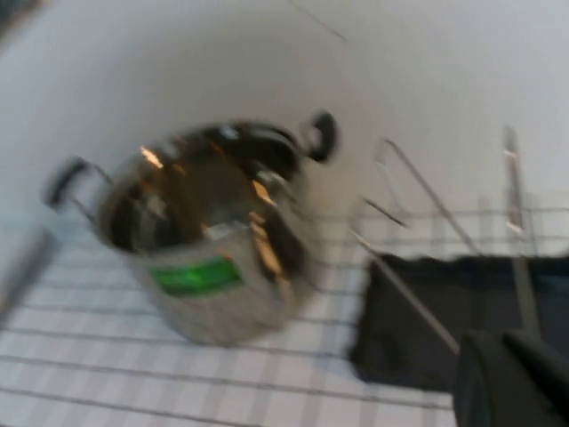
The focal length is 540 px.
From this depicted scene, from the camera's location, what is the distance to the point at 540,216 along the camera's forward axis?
550 mm

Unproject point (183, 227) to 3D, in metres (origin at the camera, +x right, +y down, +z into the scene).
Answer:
(-0.122, 0.003, 0.661)

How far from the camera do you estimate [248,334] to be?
533 millimetres

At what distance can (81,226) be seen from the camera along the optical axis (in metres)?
0.788

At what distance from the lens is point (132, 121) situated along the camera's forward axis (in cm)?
69.6

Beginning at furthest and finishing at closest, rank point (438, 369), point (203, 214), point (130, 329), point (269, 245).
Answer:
point (203, 214), point (130, 329), point (269, 245), point (438, 369)

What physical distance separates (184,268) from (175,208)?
193 mm

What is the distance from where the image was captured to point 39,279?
28.21 inches

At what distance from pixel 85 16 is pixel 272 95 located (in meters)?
0.231

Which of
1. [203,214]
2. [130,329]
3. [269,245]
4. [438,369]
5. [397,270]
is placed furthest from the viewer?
[203,214]

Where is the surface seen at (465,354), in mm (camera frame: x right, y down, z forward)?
(37, 27, 111)

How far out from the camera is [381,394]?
0.444 metres

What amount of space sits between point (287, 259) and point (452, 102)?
23.3 centimetres

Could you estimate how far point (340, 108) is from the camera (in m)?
0.595

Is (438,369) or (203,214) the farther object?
(203,214)

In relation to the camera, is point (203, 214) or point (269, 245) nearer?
point (269, 245)

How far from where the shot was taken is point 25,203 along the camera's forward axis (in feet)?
2.840

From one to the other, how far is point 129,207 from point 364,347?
30.1 centimetres

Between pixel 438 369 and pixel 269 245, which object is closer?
pixel 438 369

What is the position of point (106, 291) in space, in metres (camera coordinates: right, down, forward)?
(-0.215, 0.080, 0.658)

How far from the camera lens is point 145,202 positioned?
2.047 feet

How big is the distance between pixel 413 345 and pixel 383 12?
31.2 cm

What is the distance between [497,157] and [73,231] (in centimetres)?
57.5
